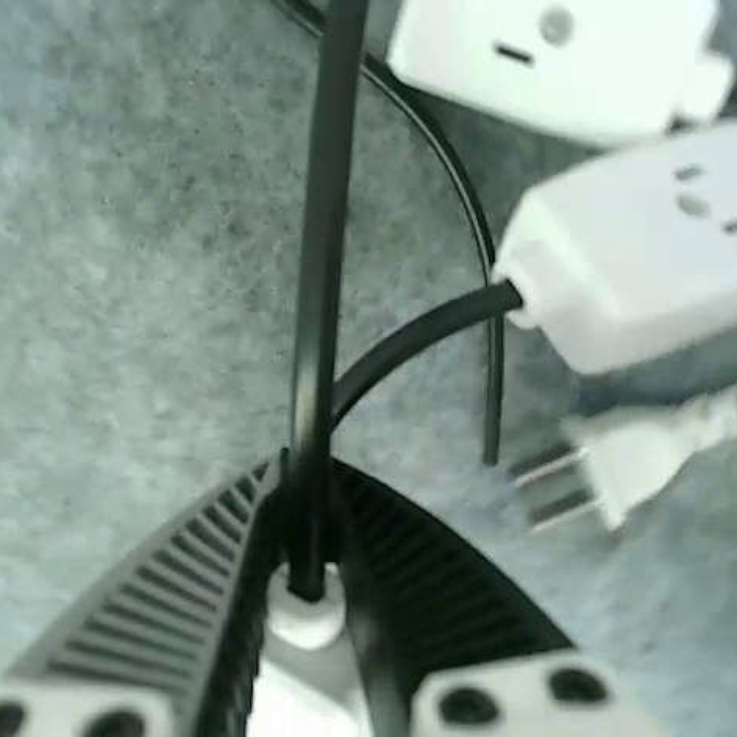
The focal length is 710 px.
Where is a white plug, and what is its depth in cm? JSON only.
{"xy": [597, 66], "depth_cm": 11.6}
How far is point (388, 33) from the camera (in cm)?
13.3
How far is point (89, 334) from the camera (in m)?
0.157
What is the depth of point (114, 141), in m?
0.143
